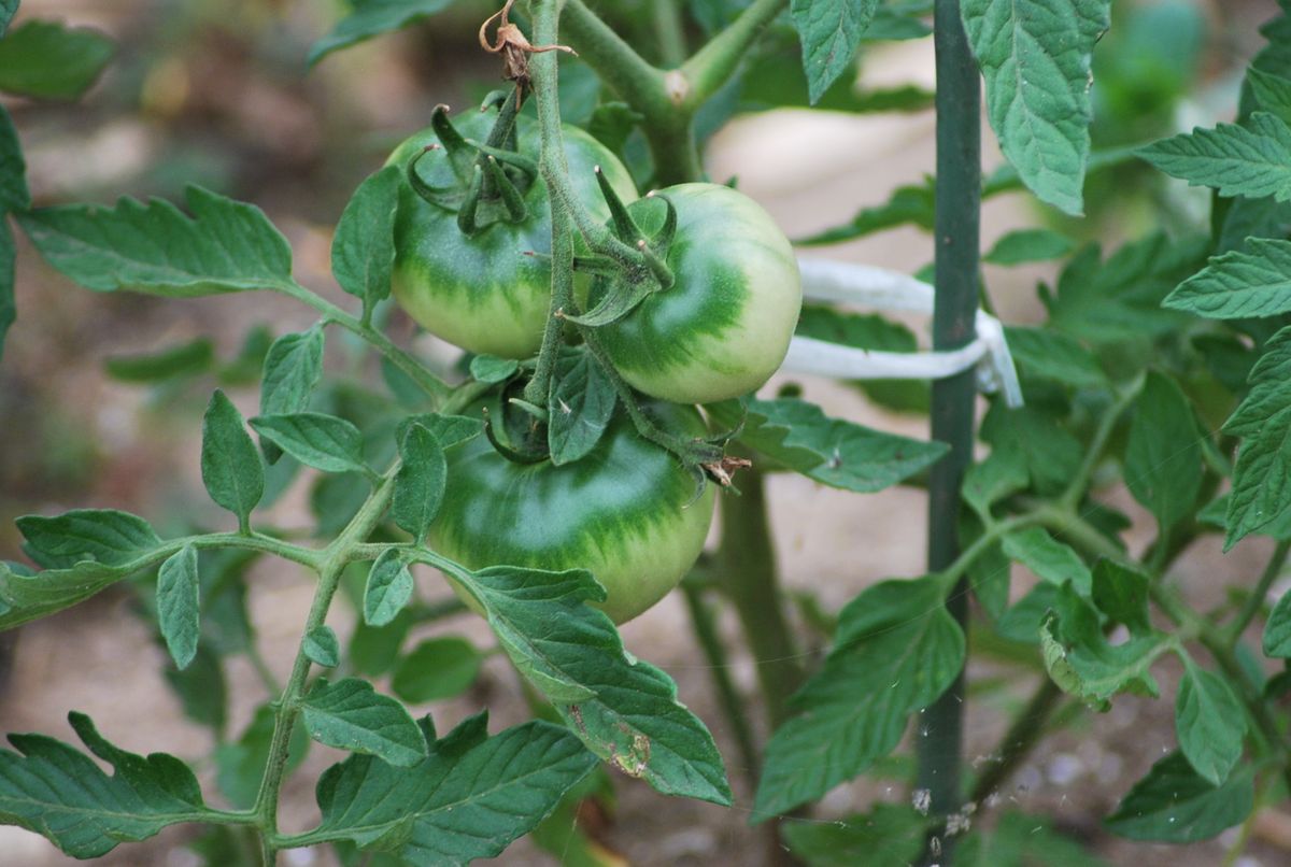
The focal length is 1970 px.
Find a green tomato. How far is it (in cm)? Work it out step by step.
Position in the image: (580, 513)
Edges: (440, 511), (711, 513)
Size in pixels = √((711 − 440)² + (513 − 511)²) = 271 px
Actual size ≈ 6.3 cm
Depth = focal length × actual size ÷ size in pixels = 1970 × 6.3 ÷ 271 = 45.8 cm
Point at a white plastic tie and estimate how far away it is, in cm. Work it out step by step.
Position in the image: (897, 364)
Edges: (805, 297), (1016, 372)
Size in pixels = √((1016 − 805)² + (372 − 297)²) = 224 px
Actual size ≈ 6.5 cm
Depth = focal length × actual size ÷ size in pixels = 1970 × 6.5 ÷ 224 = 57.2 cm
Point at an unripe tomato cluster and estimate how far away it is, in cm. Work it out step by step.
Position in the image: (644, 349)
Edges: (594, 140), (609, 615)
Size in pixels = √((609 − 594)² + (615 − 140)²) = 475 px
Actual size ≈ 11.0 cm
Depth = focal length × actual size ÷ size in pixels = 1970 × 11.0 ÷ 475 = 45.6 cm
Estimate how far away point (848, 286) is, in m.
0.569
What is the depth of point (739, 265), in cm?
42.4
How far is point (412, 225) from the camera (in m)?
0.481
